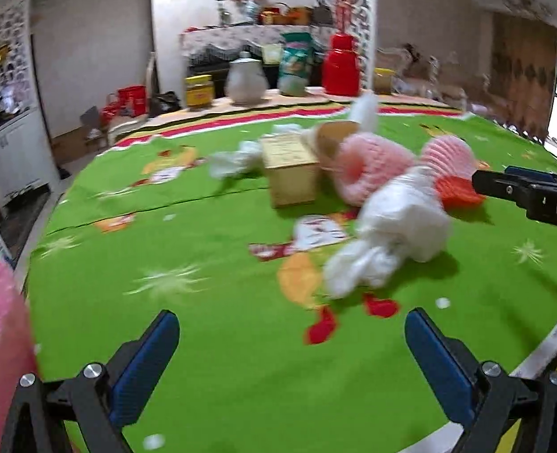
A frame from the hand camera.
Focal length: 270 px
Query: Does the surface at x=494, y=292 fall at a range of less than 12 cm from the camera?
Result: no
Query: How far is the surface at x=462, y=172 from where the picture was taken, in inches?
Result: around 10.9 in
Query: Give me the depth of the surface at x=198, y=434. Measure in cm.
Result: around 12.0 cm
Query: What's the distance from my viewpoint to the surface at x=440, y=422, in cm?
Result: around 10.9 cm
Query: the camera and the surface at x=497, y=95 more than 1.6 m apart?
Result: yes
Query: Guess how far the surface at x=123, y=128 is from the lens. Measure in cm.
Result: around 231.4 cm
